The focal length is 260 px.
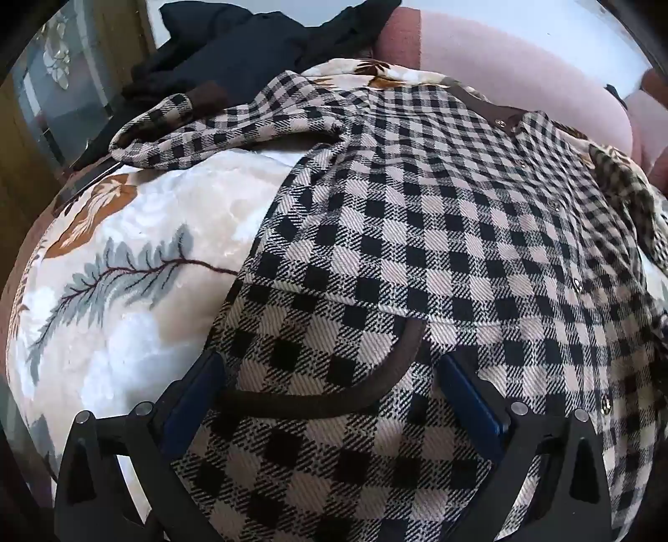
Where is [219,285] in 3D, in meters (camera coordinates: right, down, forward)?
(-0.062, 0.003, 0.132)

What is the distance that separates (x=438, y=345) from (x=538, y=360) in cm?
5.6

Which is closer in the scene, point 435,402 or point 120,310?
point 435,402

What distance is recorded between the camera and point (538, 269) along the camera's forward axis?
116mm

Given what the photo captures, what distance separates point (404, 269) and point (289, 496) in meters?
0.12

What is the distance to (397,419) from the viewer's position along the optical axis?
9.0 centimetres

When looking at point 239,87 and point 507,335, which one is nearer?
point 507,335

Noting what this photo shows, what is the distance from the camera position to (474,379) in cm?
7.8

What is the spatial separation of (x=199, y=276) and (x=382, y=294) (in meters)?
0.10

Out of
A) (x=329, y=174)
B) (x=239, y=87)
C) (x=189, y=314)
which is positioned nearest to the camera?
(x=189, y=314)

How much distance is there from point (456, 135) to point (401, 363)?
24.4 cm

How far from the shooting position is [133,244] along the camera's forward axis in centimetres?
15.6

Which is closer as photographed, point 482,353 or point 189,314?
point 482,353

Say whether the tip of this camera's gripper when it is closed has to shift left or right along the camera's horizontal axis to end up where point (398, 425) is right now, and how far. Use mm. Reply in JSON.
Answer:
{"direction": "right", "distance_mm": 26}

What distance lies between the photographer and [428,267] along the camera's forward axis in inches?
4.85

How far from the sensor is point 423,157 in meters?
0.18

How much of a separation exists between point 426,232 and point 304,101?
204 mm

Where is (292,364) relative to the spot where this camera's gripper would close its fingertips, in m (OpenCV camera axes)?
(-0.016, 0.000, -0.030)

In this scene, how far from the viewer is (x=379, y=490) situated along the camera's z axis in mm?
75

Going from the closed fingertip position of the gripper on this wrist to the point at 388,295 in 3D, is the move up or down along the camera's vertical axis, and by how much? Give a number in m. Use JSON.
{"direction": "up", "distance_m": 0.028}

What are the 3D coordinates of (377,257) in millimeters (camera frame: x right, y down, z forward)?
(22, -11, 124)

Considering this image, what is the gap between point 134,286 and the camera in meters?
0.14

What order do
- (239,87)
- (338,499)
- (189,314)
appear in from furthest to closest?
1. (239,87)
2. (189,314)
3. (338,499)

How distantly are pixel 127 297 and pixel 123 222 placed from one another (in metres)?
0.10

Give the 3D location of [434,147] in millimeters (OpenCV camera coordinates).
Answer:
(93, -121, 199)

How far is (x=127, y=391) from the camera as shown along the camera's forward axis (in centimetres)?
10.0

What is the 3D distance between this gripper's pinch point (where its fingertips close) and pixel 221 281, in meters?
0.07
